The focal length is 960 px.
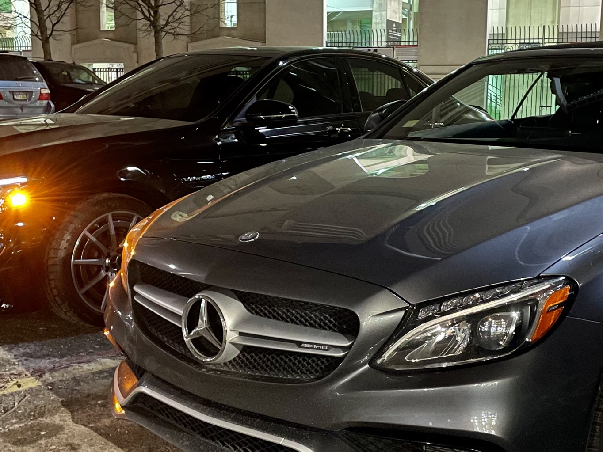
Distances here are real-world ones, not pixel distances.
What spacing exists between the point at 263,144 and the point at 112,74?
28446mm

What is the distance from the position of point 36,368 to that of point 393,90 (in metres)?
3.36

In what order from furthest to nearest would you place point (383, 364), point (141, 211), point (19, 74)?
point (19, 74) → point (141, 211) → point (383, 364)

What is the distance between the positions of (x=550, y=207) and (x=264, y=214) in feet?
3.12

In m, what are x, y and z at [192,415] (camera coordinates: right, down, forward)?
(-0.33, 0.58, 2.92)

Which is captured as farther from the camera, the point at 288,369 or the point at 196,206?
the point at 196,206

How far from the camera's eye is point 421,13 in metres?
25.3

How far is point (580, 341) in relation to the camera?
2.59m

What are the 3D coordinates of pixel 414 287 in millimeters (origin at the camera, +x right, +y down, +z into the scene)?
(311, 169, 2616)

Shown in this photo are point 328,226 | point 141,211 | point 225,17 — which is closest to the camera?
point 328,226

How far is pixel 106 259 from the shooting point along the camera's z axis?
17.3 feet

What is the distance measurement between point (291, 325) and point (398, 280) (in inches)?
13.2

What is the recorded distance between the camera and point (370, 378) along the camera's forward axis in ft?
8.38

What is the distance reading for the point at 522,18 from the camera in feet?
105

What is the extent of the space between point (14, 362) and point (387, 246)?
2.74 meters

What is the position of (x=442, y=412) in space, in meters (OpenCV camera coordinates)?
(0.37, 0.49, 2.49)

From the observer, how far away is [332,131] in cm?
624

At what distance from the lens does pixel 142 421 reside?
3150 millimetres

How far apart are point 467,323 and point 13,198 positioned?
124 inches

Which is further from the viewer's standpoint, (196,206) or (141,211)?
(141,211)

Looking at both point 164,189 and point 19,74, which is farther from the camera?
point 19,74

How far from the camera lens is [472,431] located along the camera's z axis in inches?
97.3

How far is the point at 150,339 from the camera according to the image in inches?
125
